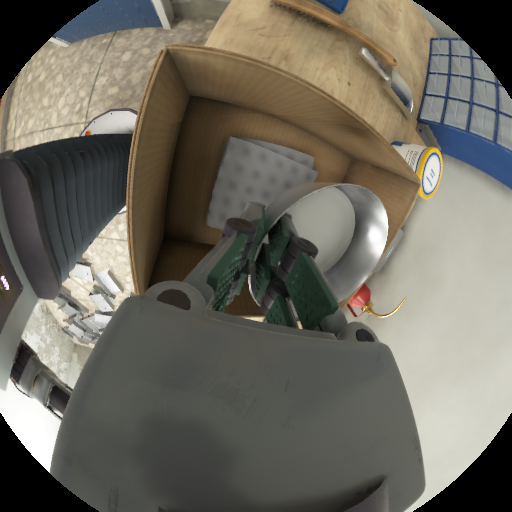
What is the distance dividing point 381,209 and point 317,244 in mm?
76

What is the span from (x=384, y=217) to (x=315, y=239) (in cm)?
7.3

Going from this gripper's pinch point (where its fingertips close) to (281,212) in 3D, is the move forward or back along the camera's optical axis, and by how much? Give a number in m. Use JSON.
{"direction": "back", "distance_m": 0.025}

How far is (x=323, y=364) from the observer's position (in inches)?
1.31

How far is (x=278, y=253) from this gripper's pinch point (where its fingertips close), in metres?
0.03

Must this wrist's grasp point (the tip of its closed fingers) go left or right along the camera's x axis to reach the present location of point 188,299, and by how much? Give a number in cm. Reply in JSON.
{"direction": "left", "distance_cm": 1.8}

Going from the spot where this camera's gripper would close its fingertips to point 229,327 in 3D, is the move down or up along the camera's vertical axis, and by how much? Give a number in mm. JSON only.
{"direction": "down", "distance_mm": 22}

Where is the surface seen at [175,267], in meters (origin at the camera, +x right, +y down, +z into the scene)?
(-0.119, 0.017, 0.248)

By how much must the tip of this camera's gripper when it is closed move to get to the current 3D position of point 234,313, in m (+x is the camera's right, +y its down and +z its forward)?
(-0.030, 0.080, 0.089)

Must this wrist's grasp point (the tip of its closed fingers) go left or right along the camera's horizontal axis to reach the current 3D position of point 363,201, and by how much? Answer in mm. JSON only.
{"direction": "right", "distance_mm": 91}

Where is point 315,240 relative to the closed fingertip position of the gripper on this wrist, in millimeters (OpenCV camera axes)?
(58, -8, 48)

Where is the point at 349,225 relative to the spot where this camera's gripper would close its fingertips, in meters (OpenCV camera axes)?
(0.097, -0.025, 0.045)

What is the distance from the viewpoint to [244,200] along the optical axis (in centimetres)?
28.0

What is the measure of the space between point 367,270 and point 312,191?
0.404ft

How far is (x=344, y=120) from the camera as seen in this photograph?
12.0cm

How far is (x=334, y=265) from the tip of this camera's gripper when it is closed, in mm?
116

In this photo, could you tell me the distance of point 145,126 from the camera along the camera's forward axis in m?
0.09

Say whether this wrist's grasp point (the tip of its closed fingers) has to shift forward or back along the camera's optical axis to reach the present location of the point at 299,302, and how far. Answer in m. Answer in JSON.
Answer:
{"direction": "back", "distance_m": 0.054}

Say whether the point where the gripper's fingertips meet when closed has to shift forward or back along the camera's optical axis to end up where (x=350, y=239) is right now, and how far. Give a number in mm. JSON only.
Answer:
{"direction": "forward", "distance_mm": 54}

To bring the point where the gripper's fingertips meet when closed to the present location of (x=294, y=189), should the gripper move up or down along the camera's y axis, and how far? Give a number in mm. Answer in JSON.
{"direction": "up", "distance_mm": 42}
